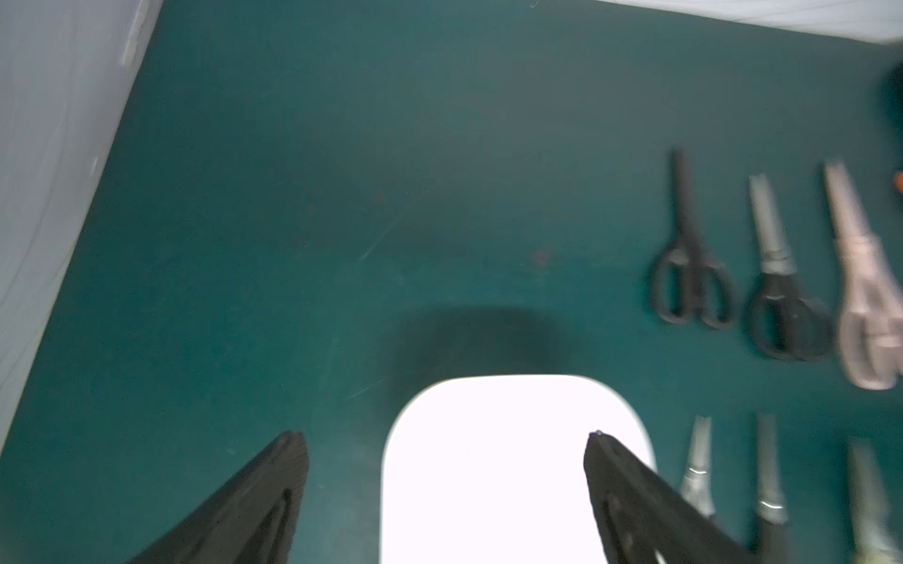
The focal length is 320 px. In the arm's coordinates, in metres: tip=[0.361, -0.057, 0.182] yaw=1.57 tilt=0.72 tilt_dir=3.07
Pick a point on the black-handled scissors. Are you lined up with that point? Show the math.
Black-handled scissors: at (685, 257)
Going straight down, the gripper lands at: (435, 394)
Gap right in the image ≈ 0.226 m
Gap up in the image ≈ 0.109 m
Image right, in the arm's axes = (cos(yaw), sin(yaw)) = (cos(1.57), sin(1.57)) = (0.001, 1.000)
Image up, in the arm's axes = (-sin(yaw), cos(yaw)) = (-1.000, 0.001)
Move = gap right · image right + gap up · image up = 0.226 · (0.001, 1.000) + 0.109 · (-1.000, 0.001) = (-0.109, 0.226) m
Target = tip + move = (0.361, -0.057) + (-0.109, 0.226) = (0.252, 0.169) m
Length of the move = √((-0.109)² + 0.226²) = 0.251 m
Lined up (within 0.02 m)? 0.251 ≥ 0.02, so no
